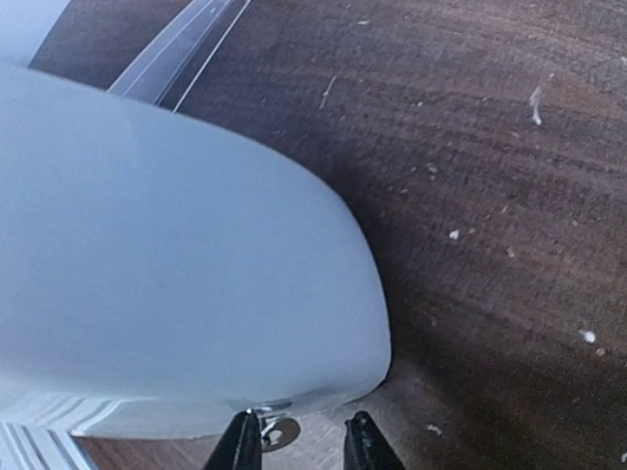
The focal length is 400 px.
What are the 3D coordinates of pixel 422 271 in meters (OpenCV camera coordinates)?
(0.039, 0.013, 0.141)

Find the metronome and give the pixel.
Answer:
(124, 253)

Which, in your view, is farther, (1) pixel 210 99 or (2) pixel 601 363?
(1) pixel 210 99

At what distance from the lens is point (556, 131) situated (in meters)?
0.129

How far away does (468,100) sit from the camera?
14.8 cm

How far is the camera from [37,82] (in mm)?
68

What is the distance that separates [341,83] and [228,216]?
0.113 metres

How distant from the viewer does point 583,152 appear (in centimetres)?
12.3

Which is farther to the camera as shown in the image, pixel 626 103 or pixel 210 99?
pixel 210 99

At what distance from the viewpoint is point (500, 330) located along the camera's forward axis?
0.123 m

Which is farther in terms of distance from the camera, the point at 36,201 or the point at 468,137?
the point at 468,137

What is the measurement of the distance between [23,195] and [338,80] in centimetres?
15.1

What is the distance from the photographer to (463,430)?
11.9 centimetres

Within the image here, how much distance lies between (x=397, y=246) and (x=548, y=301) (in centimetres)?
5.9

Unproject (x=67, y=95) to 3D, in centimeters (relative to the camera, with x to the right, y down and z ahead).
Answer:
(-5.4, -3.0, 7.3)

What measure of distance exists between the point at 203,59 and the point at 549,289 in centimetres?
22.5

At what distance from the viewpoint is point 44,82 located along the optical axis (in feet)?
0.228

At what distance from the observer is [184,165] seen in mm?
88
